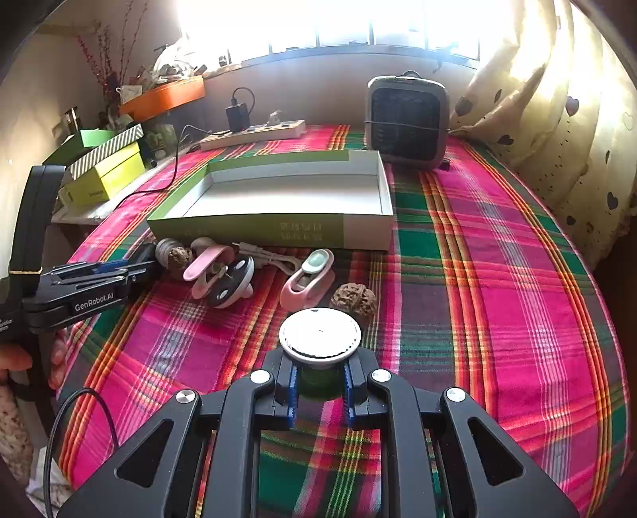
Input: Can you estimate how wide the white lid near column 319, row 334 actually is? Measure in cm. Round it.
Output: 3
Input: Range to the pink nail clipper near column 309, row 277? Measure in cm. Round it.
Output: 17
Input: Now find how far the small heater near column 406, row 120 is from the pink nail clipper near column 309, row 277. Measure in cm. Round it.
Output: 26
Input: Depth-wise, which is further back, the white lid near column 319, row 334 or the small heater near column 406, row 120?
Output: small heater
